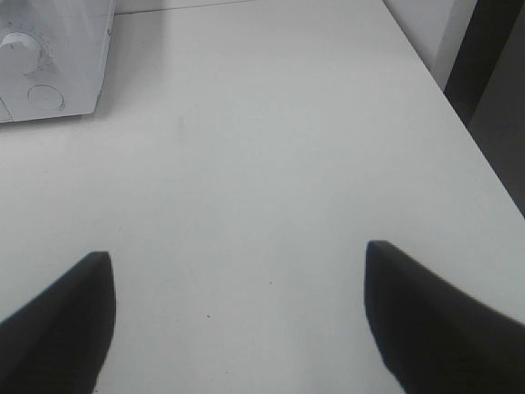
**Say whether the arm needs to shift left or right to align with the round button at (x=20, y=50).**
left

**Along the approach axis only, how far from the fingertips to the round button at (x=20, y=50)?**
approx. 360 mm

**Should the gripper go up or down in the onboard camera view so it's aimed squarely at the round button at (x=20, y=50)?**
up

